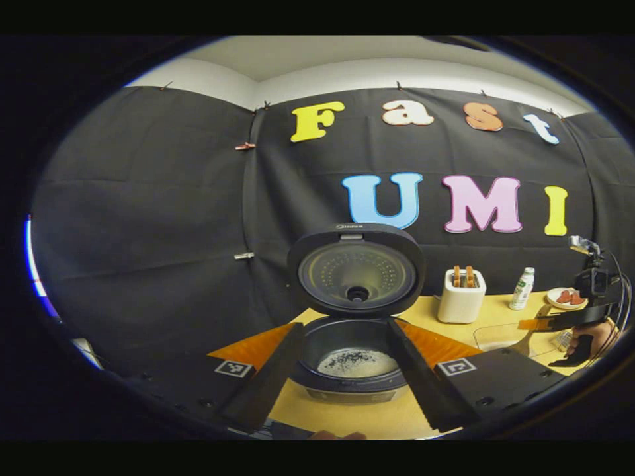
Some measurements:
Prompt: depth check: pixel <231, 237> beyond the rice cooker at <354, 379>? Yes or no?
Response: Yes

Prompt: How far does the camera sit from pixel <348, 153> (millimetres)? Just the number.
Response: 834

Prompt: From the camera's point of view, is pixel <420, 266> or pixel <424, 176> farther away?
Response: pixel <424, 176>

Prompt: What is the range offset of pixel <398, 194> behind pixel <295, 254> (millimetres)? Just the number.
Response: 425

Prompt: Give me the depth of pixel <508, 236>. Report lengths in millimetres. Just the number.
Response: 611

